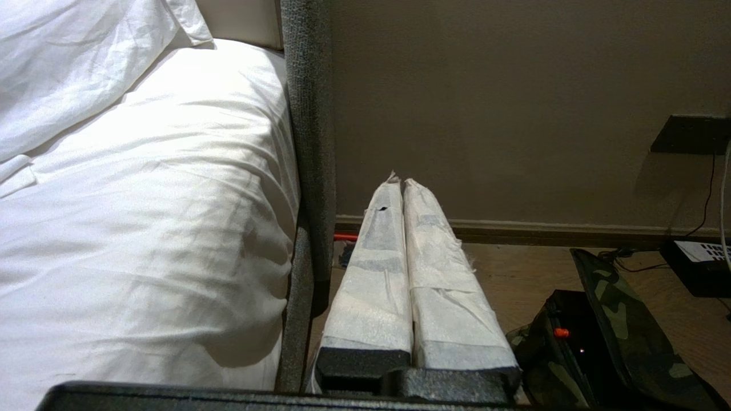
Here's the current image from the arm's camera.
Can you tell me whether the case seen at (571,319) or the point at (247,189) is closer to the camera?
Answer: point at (247,189)
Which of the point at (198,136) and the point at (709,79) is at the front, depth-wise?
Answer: point at (198,136)
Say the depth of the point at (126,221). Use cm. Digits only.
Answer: 26.8
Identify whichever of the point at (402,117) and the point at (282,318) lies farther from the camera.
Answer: point at (402,117)
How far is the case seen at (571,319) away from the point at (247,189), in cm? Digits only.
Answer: 66.0
